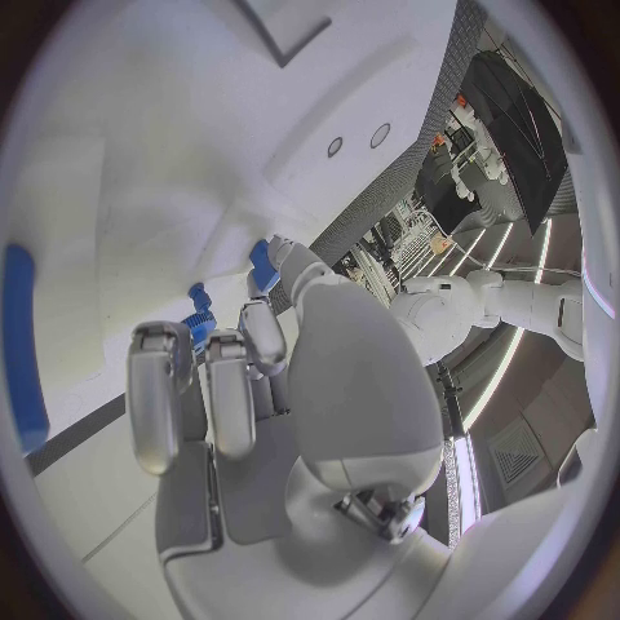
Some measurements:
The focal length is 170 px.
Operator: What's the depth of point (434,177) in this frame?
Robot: It's 136.2 centimeters away.
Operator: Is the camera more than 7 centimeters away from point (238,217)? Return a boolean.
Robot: true
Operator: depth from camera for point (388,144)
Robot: Looks like 12.8 centimeters.
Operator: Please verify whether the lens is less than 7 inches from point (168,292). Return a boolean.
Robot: true
